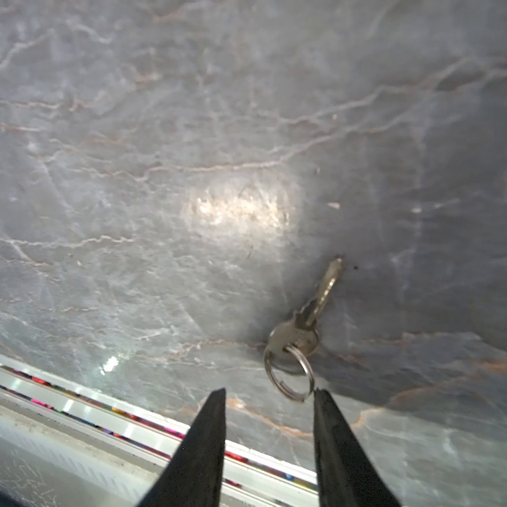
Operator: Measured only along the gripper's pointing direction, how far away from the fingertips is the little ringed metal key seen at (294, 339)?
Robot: 1.0 centimetres
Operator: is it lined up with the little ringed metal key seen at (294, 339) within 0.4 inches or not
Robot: nope
